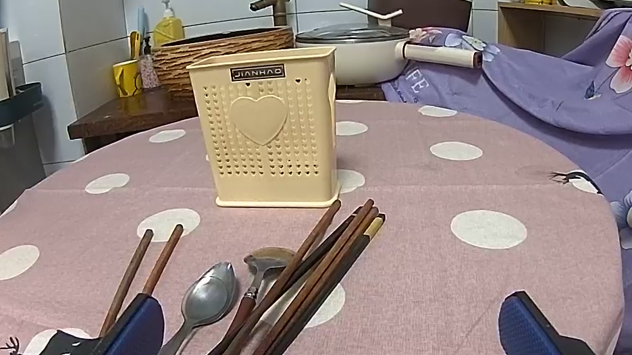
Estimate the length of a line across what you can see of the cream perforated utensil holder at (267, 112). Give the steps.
Real size ≈ 13.7 cm
Edges: (202, 131), (335, 126)
Size in pixels = √((335 − 202)² + (131 − 126)²) = 133 px
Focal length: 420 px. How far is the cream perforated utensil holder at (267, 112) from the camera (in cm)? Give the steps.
Depth = focal length × real size / size in pixels = 420 × 13.7 / 133 = 43.3 cm
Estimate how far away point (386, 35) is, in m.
0.901
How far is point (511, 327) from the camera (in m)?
0.098
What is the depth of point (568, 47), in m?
1.162
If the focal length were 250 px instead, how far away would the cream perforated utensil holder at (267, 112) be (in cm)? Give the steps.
Depth = focal length × real size / size in pixels = 250 × 13.7 / 133 = 25.8 cm
